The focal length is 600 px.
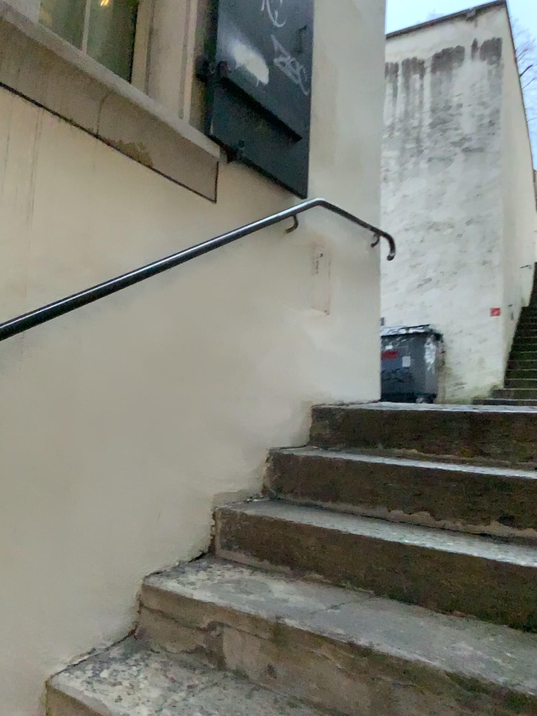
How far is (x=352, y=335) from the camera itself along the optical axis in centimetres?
291

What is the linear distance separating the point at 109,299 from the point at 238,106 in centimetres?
94

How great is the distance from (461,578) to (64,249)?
4.19ft

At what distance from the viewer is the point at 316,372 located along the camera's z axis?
2.58 metres

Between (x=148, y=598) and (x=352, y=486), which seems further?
(x=352, y=486)

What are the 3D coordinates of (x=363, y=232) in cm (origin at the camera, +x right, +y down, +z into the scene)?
(47, -58, 293)

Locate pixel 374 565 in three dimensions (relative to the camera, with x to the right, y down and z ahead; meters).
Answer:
(0.28, 0.57, 1.58)

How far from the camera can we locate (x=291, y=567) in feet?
5.70

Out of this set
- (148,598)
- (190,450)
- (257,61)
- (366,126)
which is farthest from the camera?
(366,126)

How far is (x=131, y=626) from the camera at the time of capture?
5.42 ft

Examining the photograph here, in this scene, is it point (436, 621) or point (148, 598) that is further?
point (148, 598)

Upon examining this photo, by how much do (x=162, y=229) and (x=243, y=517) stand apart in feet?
3.09

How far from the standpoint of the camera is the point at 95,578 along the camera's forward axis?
1.56 meters

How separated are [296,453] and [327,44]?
6.10 ft

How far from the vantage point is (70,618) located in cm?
149

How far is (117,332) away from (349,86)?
1970 millimetres

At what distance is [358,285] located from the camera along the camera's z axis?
2.97 metres

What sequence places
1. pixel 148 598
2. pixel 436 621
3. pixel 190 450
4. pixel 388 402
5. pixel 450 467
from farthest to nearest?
pixel 388 402 > pixel 190 450 > pixel 450 467 > pixel 148 598 > pixel 436 621

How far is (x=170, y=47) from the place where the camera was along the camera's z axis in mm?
1987

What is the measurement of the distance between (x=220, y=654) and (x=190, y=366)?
2.77 feet

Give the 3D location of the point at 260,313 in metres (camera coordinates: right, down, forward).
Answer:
(-0.03, -0.14, 2.28)

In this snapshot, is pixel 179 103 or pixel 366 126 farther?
pixel 366 126

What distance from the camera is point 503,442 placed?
1.98 m
